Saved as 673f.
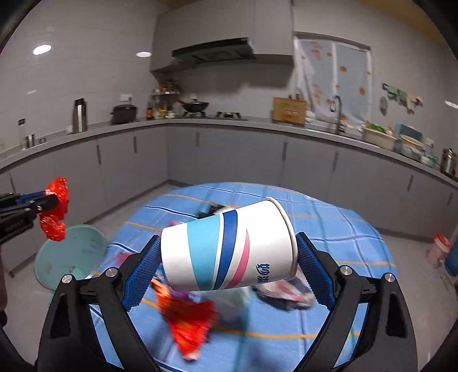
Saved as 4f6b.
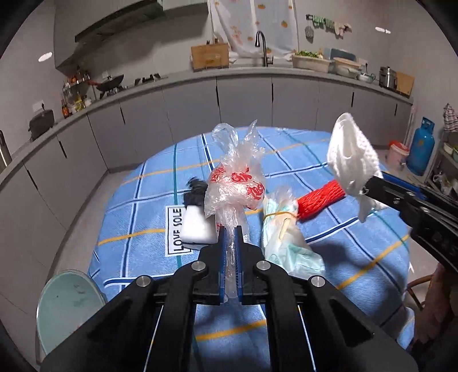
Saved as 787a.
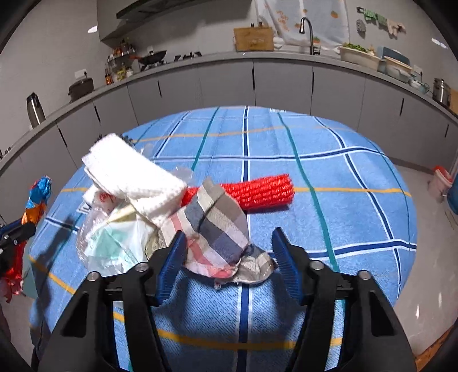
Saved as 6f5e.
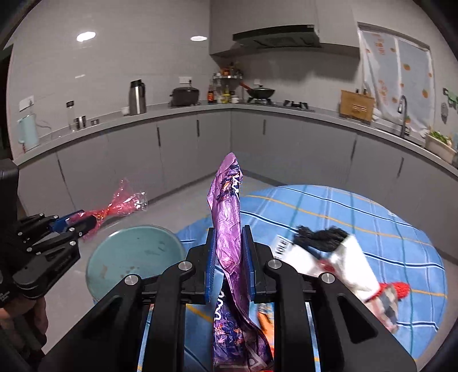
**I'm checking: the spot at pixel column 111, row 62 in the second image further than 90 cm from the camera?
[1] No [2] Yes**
2

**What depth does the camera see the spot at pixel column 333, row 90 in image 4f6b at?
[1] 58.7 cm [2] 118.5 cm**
2

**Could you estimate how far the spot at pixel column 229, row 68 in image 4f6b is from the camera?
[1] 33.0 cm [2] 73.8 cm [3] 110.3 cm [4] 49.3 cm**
3

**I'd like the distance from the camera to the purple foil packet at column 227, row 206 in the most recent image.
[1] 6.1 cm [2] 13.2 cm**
2

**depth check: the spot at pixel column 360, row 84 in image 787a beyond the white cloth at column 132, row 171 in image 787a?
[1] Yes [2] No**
1

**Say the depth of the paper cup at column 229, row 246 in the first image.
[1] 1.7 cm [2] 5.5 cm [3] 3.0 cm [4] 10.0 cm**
4

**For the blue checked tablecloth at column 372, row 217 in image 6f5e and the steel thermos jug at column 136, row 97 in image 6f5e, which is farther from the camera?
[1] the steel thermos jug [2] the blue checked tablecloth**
1

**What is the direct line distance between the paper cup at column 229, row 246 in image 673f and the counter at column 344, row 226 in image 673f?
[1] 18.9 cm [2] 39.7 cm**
2

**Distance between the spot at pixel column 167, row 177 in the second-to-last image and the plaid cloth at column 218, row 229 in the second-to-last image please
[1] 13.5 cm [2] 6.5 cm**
2

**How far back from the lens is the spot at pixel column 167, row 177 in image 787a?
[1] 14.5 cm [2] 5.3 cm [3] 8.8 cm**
1

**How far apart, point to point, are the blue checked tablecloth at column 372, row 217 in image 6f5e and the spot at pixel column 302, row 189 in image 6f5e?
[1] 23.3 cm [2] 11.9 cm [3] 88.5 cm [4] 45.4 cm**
1

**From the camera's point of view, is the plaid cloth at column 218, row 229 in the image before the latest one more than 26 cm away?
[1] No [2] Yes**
1

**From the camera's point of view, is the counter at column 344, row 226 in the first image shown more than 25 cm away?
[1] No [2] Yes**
2

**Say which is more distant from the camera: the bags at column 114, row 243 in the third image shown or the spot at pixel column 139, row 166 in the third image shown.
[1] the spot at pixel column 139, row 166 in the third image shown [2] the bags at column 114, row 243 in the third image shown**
1

